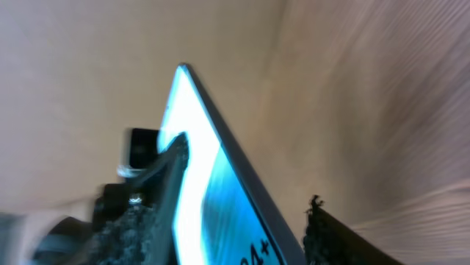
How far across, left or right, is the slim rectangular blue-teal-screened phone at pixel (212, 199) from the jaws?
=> 9 mm left, more or less.
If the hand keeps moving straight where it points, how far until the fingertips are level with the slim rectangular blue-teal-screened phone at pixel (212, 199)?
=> It's 16 mm.
